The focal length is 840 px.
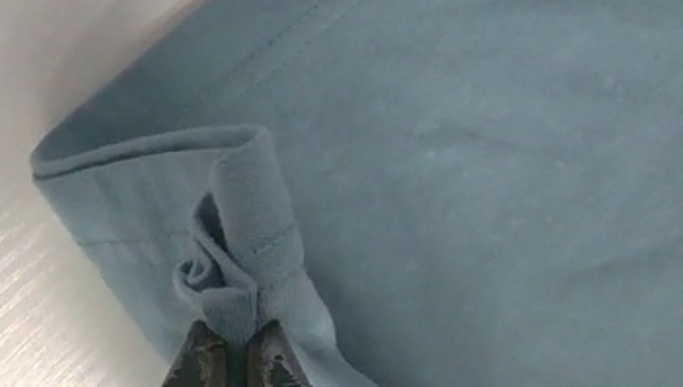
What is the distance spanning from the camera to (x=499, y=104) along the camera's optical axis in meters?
0.23

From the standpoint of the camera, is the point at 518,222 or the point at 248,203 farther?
the point at 518,222

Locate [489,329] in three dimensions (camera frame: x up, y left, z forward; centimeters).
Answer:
(-3.9, -4.1, 24.1)

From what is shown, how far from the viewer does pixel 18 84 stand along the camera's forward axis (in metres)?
0.18

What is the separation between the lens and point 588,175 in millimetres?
242

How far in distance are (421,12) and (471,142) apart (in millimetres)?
37

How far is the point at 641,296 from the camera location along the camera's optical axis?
0.26 meters

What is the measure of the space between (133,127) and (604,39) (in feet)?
0.42

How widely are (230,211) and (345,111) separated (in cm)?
7.0

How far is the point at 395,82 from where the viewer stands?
0.707 feet

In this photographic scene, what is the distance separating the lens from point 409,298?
230mm

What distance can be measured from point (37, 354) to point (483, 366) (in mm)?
124

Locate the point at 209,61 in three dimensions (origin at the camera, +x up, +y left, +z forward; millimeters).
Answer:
(31, 32, 197)

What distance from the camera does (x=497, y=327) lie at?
24.2cm

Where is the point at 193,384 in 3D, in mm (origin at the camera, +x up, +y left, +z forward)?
(-25, 20, 108)

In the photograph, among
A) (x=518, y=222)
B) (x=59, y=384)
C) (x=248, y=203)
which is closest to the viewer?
(x=248, y=203)

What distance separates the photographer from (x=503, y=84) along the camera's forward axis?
0.23 meters

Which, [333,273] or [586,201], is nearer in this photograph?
[333,273]

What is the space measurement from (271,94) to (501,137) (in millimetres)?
65

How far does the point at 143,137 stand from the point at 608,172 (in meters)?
0.13

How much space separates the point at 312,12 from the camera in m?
0.20

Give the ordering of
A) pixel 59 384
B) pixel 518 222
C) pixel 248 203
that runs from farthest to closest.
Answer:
1. pixel 518 222
2. pixel 59 384
3. pixel 248 203

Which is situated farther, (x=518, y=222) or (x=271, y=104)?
(x=518, y=222)
